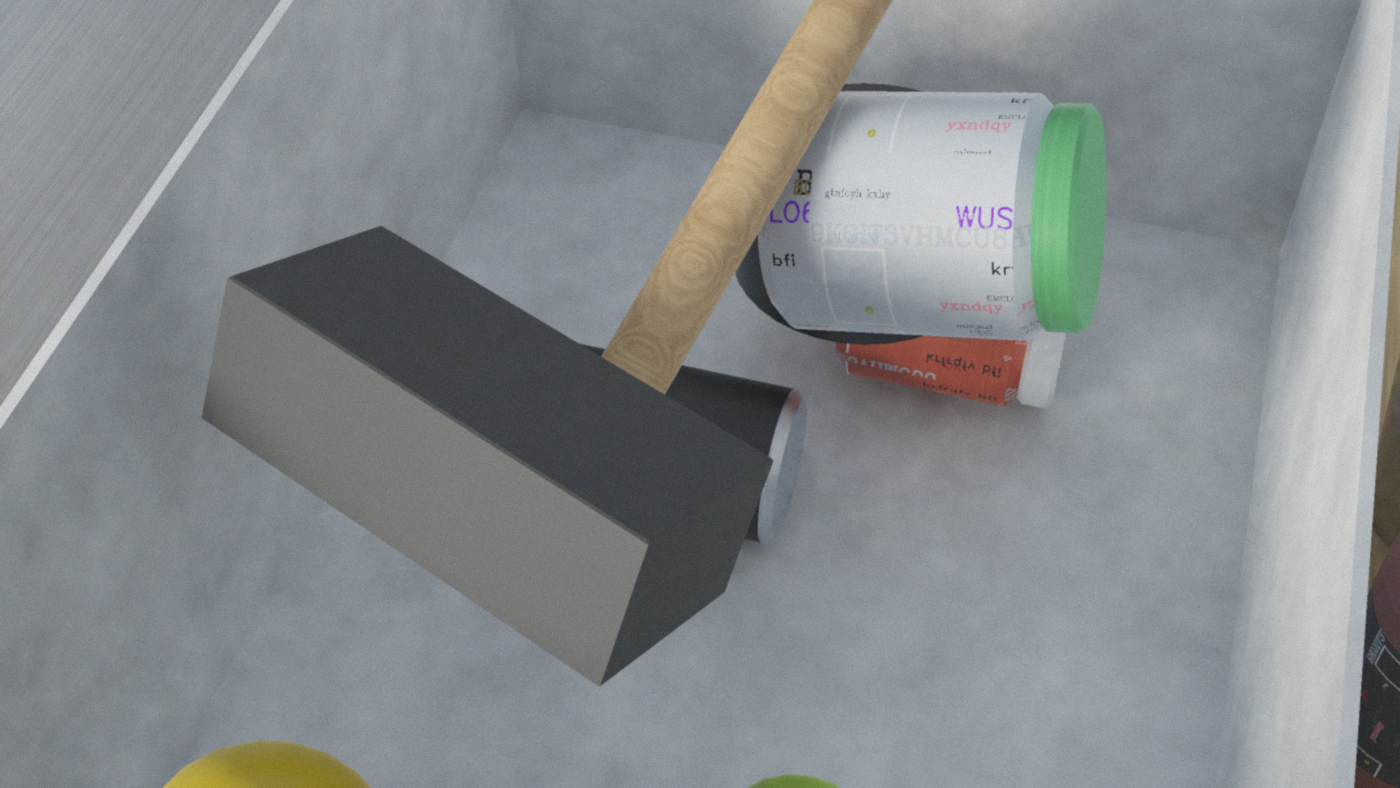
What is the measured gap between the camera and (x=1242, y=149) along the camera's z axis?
2.790ft

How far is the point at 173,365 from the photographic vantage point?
64.7cm

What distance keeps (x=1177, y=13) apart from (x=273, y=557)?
0.456 m

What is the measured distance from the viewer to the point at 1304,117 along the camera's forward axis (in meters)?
0.827

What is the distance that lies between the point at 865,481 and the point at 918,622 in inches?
2.96

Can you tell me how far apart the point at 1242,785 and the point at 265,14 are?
0.728 m

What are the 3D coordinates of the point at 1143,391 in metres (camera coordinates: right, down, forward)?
(0.202, -0.001, 0.833)

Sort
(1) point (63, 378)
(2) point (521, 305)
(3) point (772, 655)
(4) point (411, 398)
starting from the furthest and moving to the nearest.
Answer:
(2) point (521, 305) > (3) point (772, 655) > (1) point (63, 378) > (4) point (411, 398)

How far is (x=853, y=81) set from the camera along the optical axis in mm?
886

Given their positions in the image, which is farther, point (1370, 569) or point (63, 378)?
point (1370, 569)

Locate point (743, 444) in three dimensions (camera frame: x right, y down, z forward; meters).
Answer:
(0.014, 0.016, 0.572)

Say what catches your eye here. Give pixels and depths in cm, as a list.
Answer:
- jar (942, 217): 63.0 cm

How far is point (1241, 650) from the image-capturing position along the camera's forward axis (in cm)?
71.3

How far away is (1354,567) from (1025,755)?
9.16 inches

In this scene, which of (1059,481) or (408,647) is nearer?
(408,647)

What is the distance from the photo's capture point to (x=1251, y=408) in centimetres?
82.5

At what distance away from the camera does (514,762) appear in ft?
2.352

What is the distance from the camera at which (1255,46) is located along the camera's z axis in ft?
2.645
